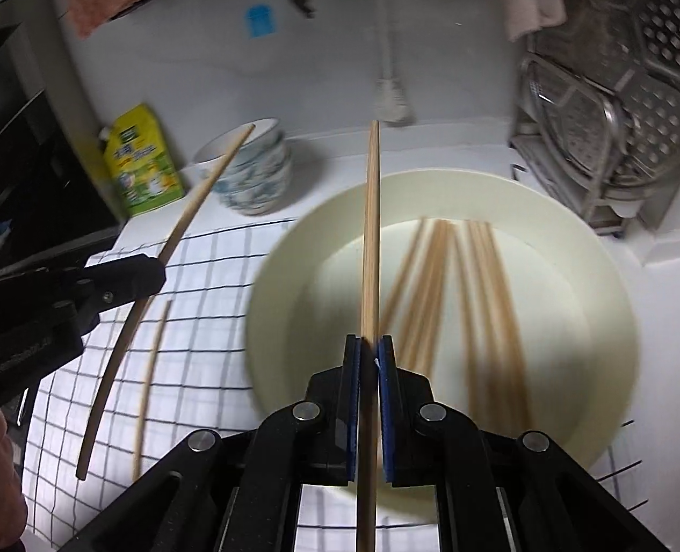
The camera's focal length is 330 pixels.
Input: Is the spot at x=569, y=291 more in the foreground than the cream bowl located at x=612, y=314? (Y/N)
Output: N
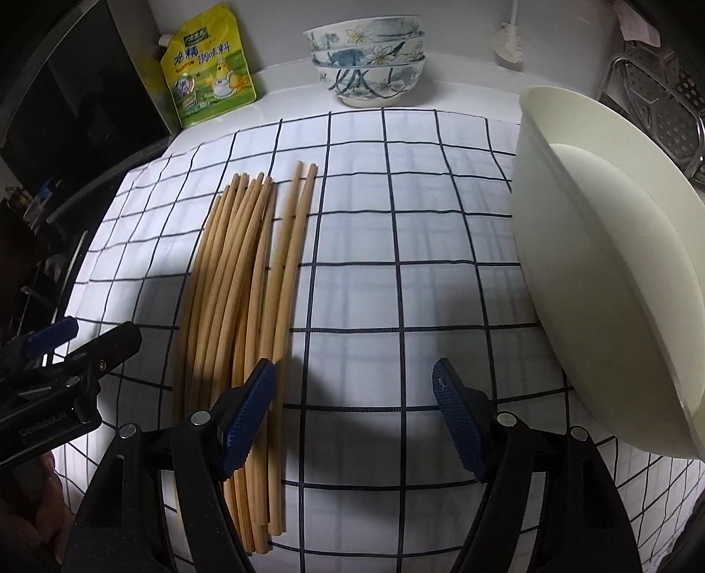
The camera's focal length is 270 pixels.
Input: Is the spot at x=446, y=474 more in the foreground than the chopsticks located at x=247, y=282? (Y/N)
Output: Y
